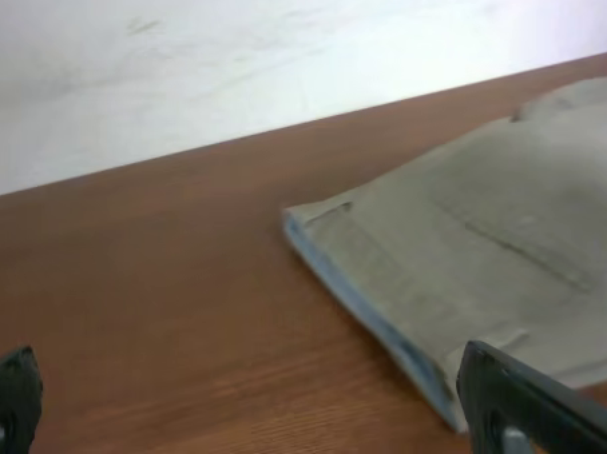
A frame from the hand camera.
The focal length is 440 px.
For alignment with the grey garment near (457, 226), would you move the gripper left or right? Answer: right
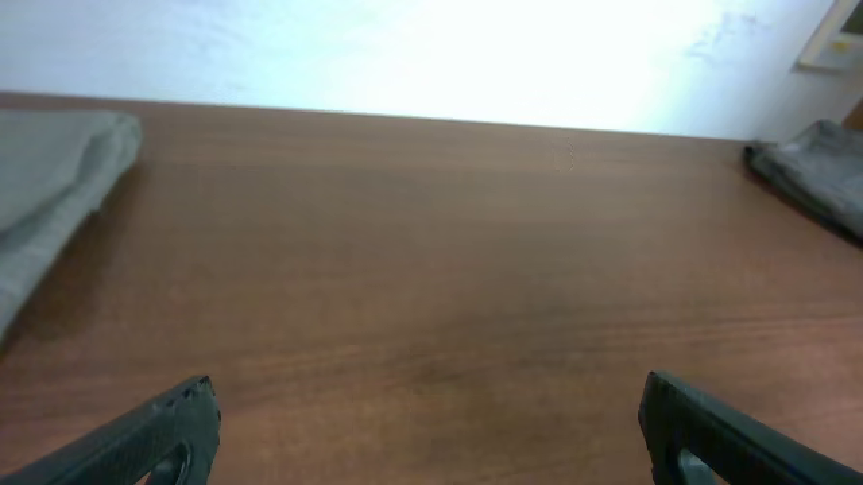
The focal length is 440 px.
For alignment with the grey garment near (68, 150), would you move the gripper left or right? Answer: left
